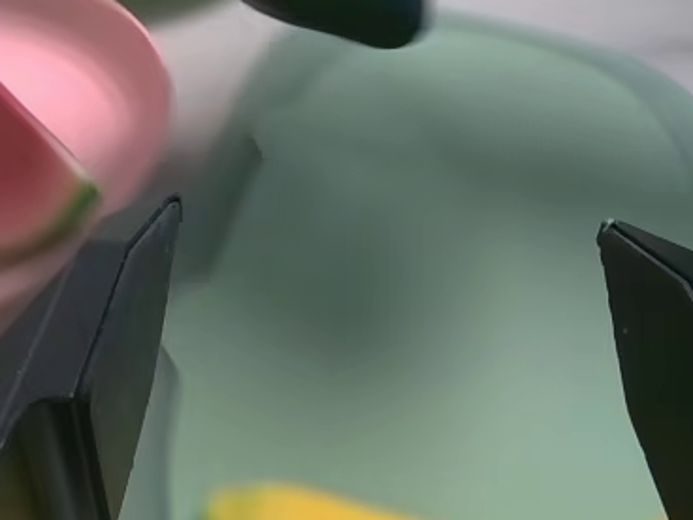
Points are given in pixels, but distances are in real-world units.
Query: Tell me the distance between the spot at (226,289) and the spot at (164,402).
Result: 46 mm
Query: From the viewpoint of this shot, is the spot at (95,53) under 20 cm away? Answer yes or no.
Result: No
